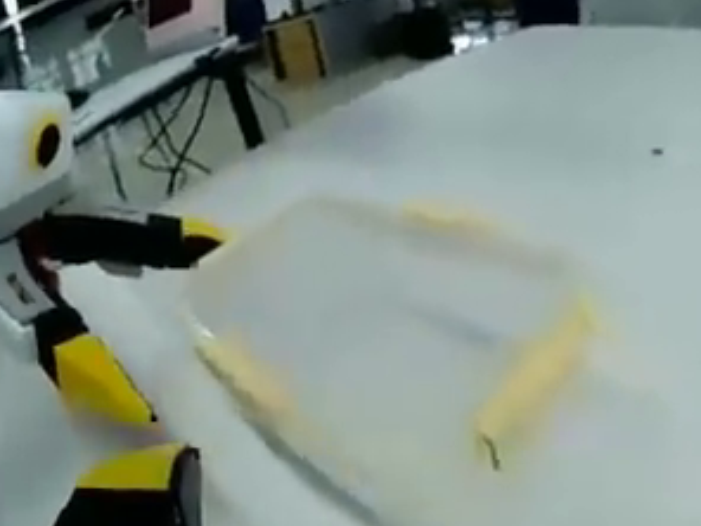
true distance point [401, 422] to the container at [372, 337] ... 2.6 inches
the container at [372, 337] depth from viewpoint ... 11.1 inches
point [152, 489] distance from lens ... 3.6 inches
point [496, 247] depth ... 7.8 inches
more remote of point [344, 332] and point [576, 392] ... point [344, 332]
